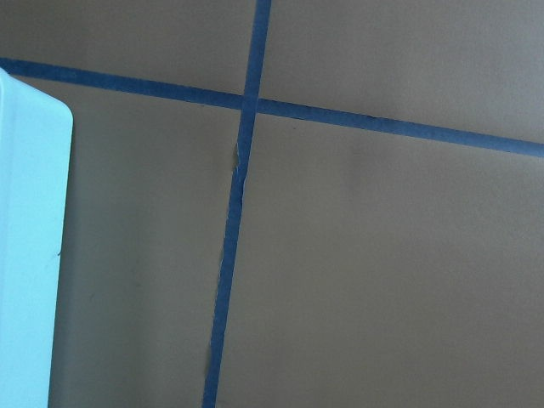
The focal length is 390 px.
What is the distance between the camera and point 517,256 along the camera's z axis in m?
0.313

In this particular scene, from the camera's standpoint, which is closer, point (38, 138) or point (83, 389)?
point (38, 138)

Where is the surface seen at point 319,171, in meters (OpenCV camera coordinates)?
(0.034, -0.023, 0.287)

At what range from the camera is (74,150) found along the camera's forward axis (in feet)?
0.874

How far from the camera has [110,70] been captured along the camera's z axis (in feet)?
0.861

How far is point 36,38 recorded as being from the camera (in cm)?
25.5

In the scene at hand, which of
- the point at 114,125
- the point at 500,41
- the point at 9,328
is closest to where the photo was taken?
the point at 9,328

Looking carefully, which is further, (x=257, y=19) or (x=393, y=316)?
(x=393, y=316)

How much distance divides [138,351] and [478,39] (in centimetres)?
33.8

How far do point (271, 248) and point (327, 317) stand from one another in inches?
2.77

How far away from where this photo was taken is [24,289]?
21.7 cm

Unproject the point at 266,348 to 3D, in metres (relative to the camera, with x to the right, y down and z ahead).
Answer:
(-0.005, 0.112, 0.300)

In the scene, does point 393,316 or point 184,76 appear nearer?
point 184,76

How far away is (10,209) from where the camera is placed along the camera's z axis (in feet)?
0.617

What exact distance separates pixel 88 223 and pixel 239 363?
0.496 ft

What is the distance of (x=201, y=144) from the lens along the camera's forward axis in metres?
0.275

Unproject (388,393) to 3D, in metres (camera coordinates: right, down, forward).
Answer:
(0.093, 0.154, 0.317)

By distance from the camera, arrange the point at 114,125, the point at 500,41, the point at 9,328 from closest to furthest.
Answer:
the point at 9,328
the point at 114,125
the point at 500,41

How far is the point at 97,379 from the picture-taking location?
0.289 metres

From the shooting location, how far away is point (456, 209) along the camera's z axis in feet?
0.992

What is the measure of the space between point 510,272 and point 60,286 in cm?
34.2

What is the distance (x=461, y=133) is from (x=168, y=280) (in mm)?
243

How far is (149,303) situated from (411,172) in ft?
0.710
